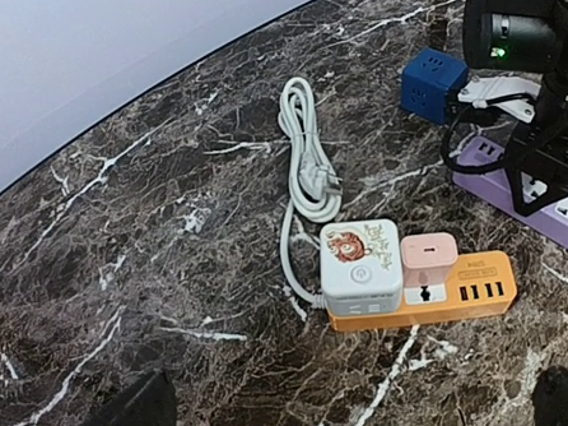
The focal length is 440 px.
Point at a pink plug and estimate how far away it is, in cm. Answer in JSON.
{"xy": [429, 255], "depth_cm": 31.8}
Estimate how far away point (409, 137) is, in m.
0.493
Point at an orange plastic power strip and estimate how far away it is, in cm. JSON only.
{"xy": [480, 285], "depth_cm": 34.4}
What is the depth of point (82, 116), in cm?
54.4
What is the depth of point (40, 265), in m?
0.401
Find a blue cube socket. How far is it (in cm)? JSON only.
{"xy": [432, 74], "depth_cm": 46.9}
